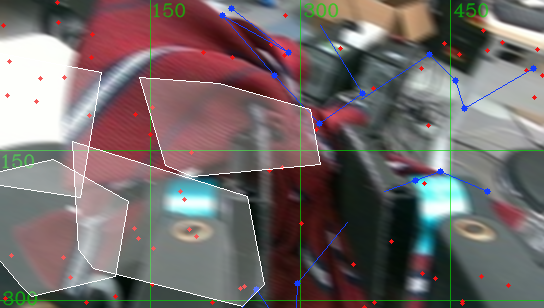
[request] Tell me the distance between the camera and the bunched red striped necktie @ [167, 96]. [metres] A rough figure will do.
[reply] 0.1
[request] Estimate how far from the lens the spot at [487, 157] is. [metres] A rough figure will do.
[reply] 1.9
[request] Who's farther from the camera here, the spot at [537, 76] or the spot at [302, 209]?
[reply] spot at [537, 76]
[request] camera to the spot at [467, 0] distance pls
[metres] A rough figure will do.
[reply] 2.4
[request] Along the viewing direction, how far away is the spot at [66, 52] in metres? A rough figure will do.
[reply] 0.6
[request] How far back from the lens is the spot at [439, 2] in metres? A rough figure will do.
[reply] 2.6
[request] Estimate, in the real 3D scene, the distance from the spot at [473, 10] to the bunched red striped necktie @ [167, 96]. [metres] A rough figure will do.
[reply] 2.8
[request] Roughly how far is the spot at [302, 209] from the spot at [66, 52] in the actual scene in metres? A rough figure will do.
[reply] 0.6
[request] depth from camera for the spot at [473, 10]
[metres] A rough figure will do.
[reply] 2.5
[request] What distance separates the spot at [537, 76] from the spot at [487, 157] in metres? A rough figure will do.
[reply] 0.4
